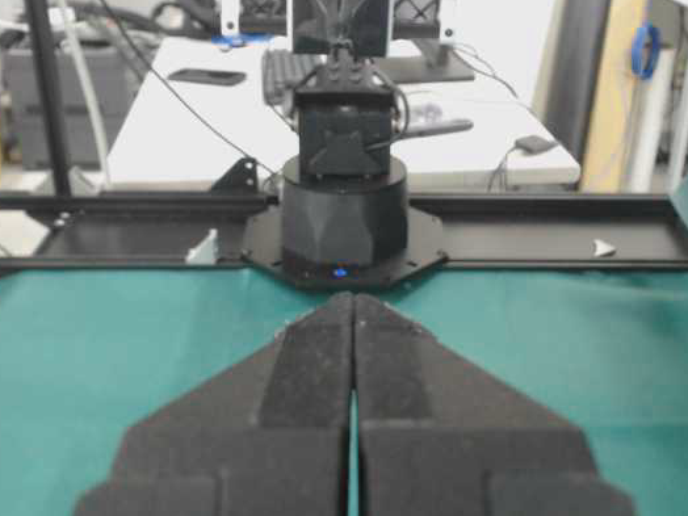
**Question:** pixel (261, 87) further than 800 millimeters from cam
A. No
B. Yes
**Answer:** B

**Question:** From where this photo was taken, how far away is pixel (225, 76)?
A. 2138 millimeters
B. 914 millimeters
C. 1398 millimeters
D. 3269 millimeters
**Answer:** C

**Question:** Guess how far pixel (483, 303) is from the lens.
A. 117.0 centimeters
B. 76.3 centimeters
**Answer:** B

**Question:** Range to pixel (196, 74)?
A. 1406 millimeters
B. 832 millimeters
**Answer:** A

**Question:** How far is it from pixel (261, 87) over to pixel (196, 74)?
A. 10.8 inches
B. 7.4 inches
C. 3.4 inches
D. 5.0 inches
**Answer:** D

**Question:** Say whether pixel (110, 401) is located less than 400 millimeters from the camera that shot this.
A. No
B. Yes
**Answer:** A

